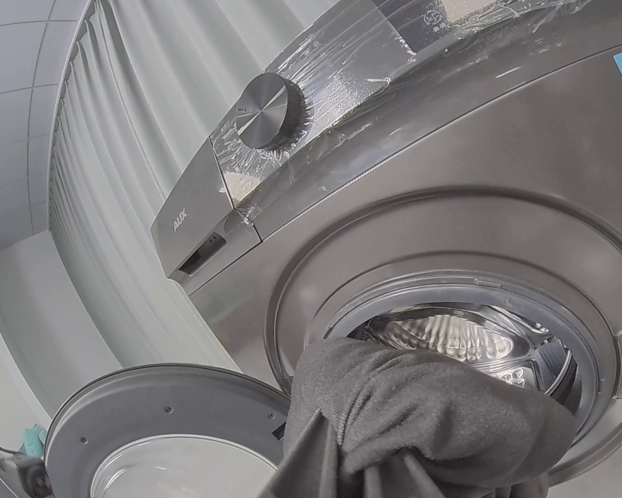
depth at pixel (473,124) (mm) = 133
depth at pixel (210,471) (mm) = 249
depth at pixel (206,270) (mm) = 328
